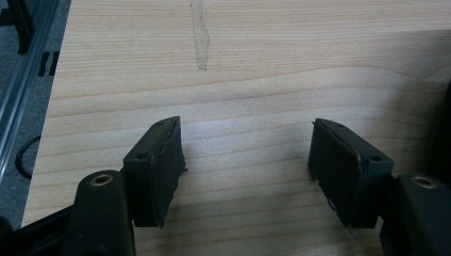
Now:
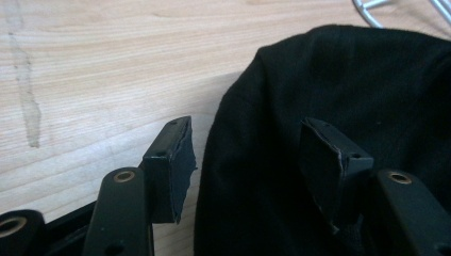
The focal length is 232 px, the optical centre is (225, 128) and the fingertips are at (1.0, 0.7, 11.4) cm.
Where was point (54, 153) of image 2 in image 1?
[220, 79]
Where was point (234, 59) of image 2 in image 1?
[428, 15]
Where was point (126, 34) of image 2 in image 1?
out of view
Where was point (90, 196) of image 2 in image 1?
[255, 132]
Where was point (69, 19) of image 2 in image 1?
out of view
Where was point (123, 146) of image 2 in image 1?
[294, 87]
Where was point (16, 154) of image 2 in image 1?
[185, 72]
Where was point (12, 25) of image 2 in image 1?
out of view
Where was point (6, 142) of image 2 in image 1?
[177, 60]
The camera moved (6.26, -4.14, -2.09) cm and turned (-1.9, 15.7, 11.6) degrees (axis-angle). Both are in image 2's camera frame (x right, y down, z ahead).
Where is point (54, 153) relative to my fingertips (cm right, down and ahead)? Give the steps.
Same point in image 1: (220, 79)
Lens distortion: small
Without the rotation = (220, 79) rotated by (1.9, -15.7, -11.6) degrees = (143, 77)
Shift in x = 143 - 54 = 89 px
Pixels from centre = 143 - 225 = -82 px
Depth = (focal length * move right - pixels from centre * move ahead) / shift = (232 * 6.26 - (-82) * (-2.09)) / 89 = (1452.32 - 171.38) / 89 = 1280.94 / 89 = 14.4 cm
Right of the camera = (x - centre x) * depth / focal length = (54 - 225) * 14.4 / 232 = -10.6 cm
Down from the camera = (y - centre y) * depth / focal length = (153 - 128) * 14.4 / 232 = 1.6 cm
Offset = (right, down, depth) - fingertips = (-10.6, 1.6, 14.4) - (1.0, 0.7, 11.4) = (-11.6, 0.9, 3.0) cm
Between the fingers? no
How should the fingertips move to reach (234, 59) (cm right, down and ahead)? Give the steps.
Same point in image 1: (428, 15)
Lens distortion: small
Without the rotation = (428, 15) rotated by (1.9, -15.7, -11.6) degrees = (316, -3)
Shift in x = 316 - 234 = 82 px
Pixels from centre = 316 - 225 = 91 px
Depth = (focal length * move right - pixels from centre * move ahead) / shift = (232 * 6.26 - 91 * (-2.09)) / 82 = (1452.32 - (-190.19)) / 82 = 1642.51 / 82 = 20.0 cm
Right of the camera = (x - centre x) * depth / focal length = (234 - 225) * 20.0 / 232 = 0.8 cm
Down from the camera = (y - centre y) * depth / focal length = (59 - 128) * 20.0 / 232 = -5.9 cm
Offset = (right, down, depth) - fingertips = (0.8, -5.9, 20.0) - (1.0, 0.7, 11.4) = (-0.2, -6.6, 8.6) cm
Between the fingers? no
